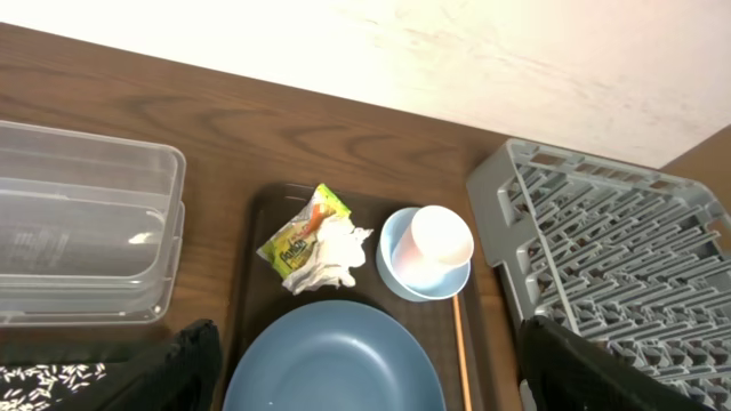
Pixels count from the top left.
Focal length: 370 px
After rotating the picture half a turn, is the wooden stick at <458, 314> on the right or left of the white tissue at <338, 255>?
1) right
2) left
2
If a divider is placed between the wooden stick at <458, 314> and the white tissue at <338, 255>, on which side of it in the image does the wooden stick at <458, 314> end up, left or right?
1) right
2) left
1
